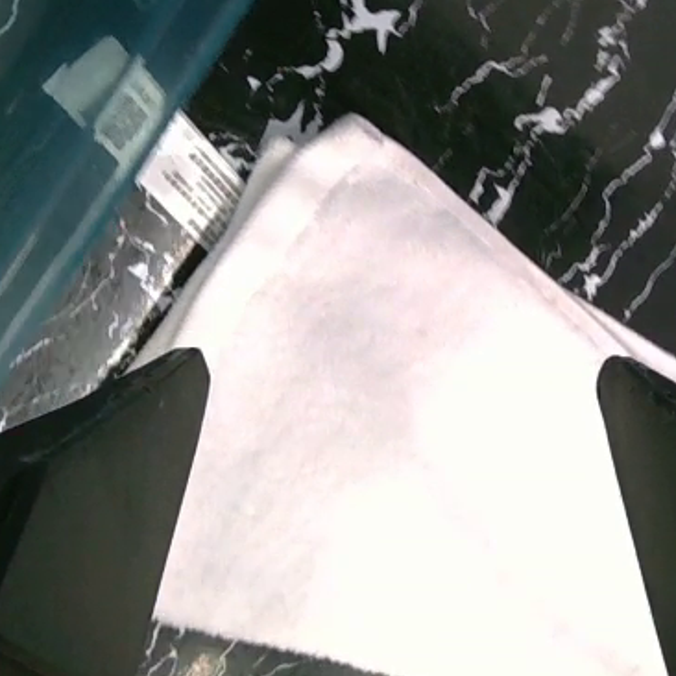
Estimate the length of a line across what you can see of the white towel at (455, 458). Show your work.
Actual size ≈ 19.5 cm
Endpoints: (328, 656), (564, 290)
Size in the image = √((564 - 328)² + (656 - 290)²) = 435 px
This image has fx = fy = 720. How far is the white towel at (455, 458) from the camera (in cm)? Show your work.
Depth = focal length × actual size / size in the image = 720 × 19.5 / 435 = 32.3 cm
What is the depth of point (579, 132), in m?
0.29
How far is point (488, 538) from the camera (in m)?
0.33
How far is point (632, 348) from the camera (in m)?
0.35
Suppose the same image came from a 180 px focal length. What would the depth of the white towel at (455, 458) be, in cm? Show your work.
Depth = focal length × actual size / size in the image = 180 × 19.5 / 435 = 8.1 cm
